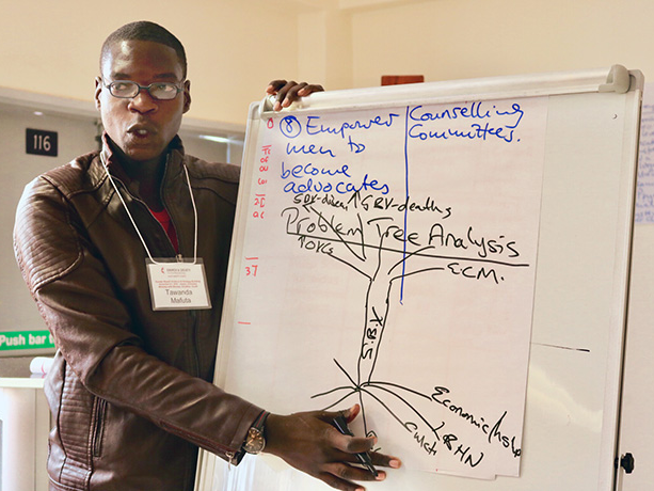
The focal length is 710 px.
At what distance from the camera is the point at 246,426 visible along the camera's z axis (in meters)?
1.21

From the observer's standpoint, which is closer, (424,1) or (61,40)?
(61,40)

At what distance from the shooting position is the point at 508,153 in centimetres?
126

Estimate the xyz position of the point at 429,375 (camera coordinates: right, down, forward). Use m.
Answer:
(0.18, 0.23, 1.25)

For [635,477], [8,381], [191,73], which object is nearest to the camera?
[8,381]

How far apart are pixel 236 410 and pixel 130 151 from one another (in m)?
0.57

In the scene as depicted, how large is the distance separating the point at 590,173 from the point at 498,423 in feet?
1.44

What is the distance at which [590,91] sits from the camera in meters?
1.20

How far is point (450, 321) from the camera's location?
49.2 inches

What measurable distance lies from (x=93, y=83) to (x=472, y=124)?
8.15 feet

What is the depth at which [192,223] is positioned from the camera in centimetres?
151

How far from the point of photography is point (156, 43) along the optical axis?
142 centimetres

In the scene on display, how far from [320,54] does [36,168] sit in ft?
5.61

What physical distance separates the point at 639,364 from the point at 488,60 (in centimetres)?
170

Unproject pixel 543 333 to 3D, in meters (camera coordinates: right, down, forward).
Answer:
(0.36, 0.15, 1.17)

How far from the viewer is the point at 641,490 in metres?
2.83

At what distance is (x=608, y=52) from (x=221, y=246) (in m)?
2.47

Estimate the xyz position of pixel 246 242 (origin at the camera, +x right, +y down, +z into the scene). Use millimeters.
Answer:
(-169, -6, 1488)

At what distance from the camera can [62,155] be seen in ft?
11.4

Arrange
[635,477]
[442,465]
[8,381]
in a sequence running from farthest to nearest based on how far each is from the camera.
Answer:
[635,477] → [8,381] → [442,465]

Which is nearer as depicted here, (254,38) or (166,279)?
(166,279)

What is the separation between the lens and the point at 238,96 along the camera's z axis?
3.97m
